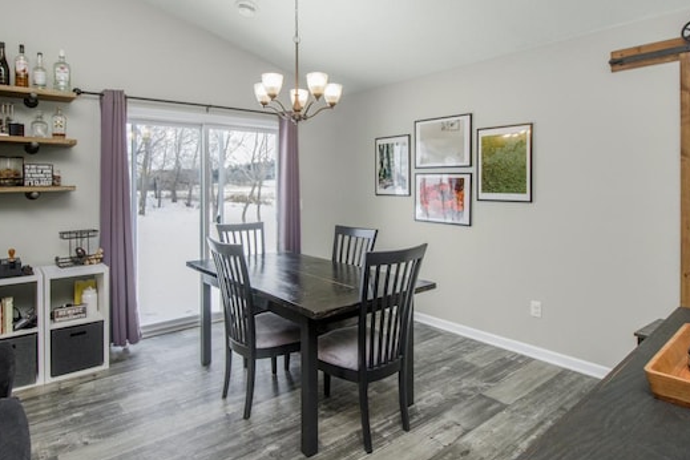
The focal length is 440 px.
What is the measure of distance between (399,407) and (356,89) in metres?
3.55

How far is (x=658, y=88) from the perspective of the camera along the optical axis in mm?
2882

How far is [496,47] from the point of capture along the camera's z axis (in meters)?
3.58

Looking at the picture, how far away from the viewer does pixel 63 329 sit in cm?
303

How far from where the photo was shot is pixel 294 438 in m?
2.38

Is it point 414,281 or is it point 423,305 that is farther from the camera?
point 423,305

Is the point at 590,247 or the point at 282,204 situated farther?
the point at 282,204

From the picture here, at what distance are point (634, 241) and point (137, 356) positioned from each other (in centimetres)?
375

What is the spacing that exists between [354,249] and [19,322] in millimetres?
2490

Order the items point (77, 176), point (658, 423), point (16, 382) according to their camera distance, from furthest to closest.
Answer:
1. point (77, 176)
2. point (16, 382)
3. point (658, 423)

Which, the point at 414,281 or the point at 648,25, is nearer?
the point at 414,281

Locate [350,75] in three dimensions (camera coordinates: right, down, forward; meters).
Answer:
(0.05, -1.63, 4.69)

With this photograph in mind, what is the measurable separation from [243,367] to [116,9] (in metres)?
3.10

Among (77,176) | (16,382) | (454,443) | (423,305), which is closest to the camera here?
(454,443)

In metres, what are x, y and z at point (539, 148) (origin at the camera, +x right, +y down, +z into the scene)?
(1.47, -0.62, 3.46)

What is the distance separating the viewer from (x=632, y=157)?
9.82ft

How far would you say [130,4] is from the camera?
3.69m

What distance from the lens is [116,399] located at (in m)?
2.77

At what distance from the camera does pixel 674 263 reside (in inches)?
113

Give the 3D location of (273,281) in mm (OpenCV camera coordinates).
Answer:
(-450, 319, 2727)

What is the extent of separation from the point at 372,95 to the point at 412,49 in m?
1.07

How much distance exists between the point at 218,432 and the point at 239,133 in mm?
3000

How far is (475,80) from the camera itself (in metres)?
3.88
